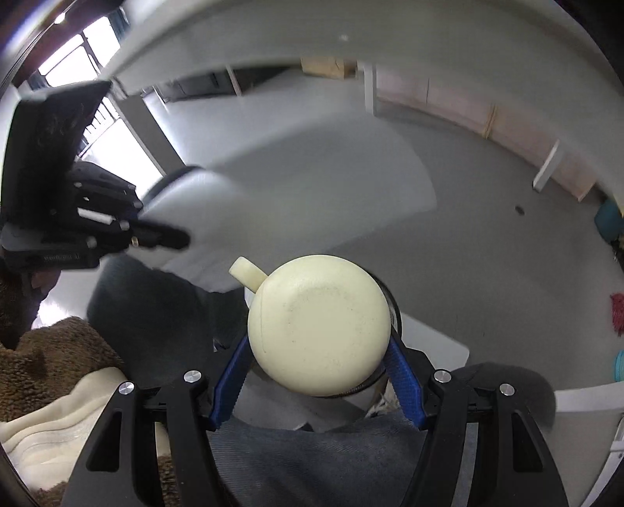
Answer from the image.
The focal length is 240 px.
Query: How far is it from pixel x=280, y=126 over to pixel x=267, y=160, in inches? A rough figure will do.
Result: About 11 inches, straight-line.
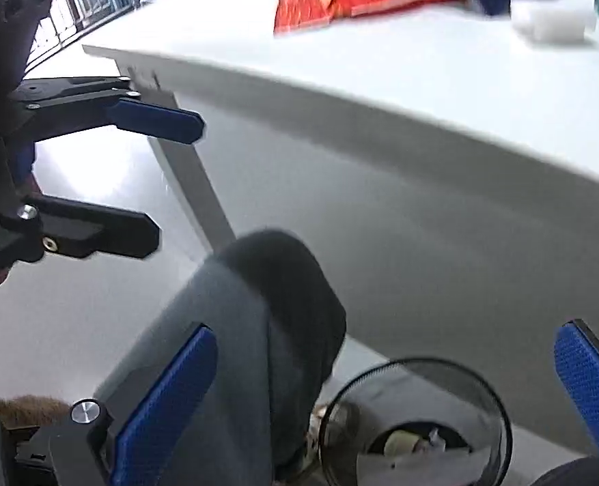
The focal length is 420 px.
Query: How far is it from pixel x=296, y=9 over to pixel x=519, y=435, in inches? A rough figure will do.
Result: About 28 inches, straight-line.
